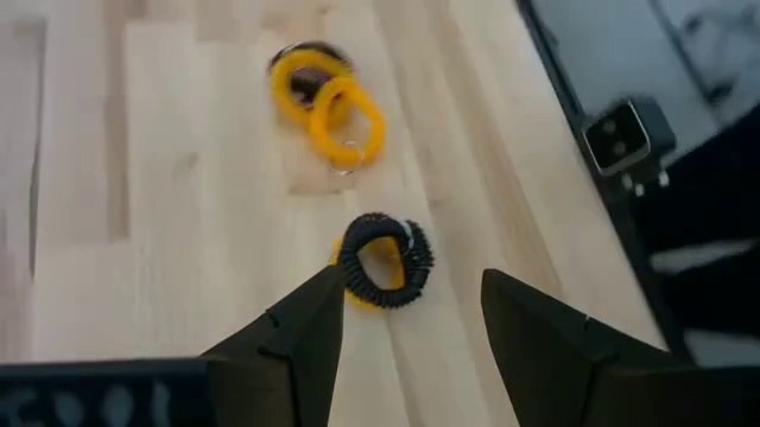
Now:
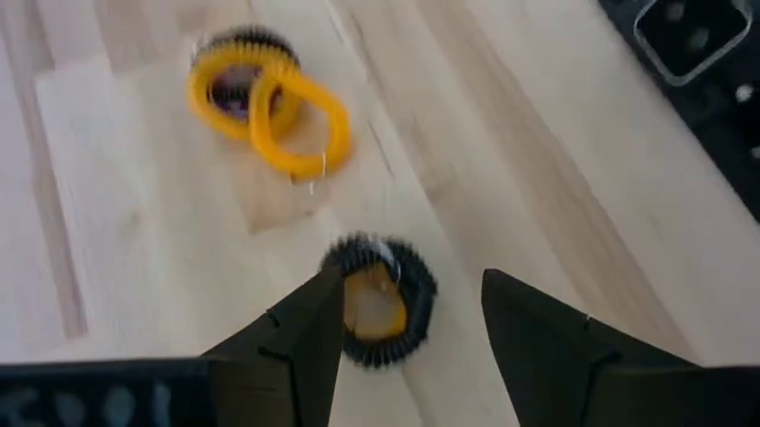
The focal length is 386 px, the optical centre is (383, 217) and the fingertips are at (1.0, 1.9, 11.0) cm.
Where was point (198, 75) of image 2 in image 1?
[281, 66]
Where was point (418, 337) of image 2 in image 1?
[415, 292]
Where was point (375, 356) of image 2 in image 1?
[380, 300]
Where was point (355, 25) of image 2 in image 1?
[399, 66]
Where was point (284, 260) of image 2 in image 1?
[311, 222]
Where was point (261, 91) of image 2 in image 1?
[327, 93]
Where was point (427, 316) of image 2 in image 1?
[424, 281]
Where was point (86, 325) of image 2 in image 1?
[129, 232]
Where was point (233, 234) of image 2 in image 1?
[272, 192]
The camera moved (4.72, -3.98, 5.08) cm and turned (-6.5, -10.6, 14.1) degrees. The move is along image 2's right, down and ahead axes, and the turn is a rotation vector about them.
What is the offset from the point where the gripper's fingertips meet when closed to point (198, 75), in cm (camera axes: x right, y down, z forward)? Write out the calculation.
In image 1: (281, 66)
Lens distortion: small
With the camera's turn undone = (281, 66) rotated by (6.5, 10.6, -14.1) degrees = (312, 42)
Shift in x = 312 - 198 = 114 px
Pixels from centre = 312 - 383 = -71 px
Depth = (focal length · move right - pixels from centre · move ahead) / shift = (386 · 4.72 - (-71) · 5.08) / 114 = (1821.92 - (-360.68)) / 114 = 2182.6 / 114 = 19.1 cm
Right of the camera = (x - centre x) · depth / focal length = (198 - 383) · 19.1 / 386 = -9.2 cm
Down from the camera = (y - centre y) · depth / focal length = (75 - 217) · 19.1 / 386 = -7.0 cm
Offset = (right, down, depth) - fingertips = (-9.2, -7.0, 19.1) - (1.0, 1.9, 11.0) = (-10.2, -8.9, 8.1) cm
Would closing now pinch that exact spot? no
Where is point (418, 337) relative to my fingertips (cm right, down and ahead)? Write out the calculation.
In image 1: (415, 292)
Lens distortion: small
With the camera's turn undone = (415, 292) rotated by (6.5, 10.6, -14.1) degrees = (500, 230)
Shift in y = 230 - 337 = -107 px
Pixels from centre = 230 - 217 = 13 px
Depth = (focal length · move down - pixels from centre · move ahead) / shift = (386 · (-3.98) - 13 · 5.08) / (-107) = (-1536.28 - 66.04) / (-107) = -1602.32 / (-107) = 15.0 cm
Right of the camera = (x - centre x) · depth / focal length = (418 - 383) · 15.0 / 386 = 1.4 cm
Down from the camera = (y - centre y) · depth / focal length = (337 - 217) · 15.0 / 386 = 4.7 cm
Offset = (right, down, depth) - fingertips = (1.4, 4.7, 15.0) - (1.0, 1.9, 11.0) = (0.4, 2.8, 4.0) cm
Would closing now pinch that exact spot? no
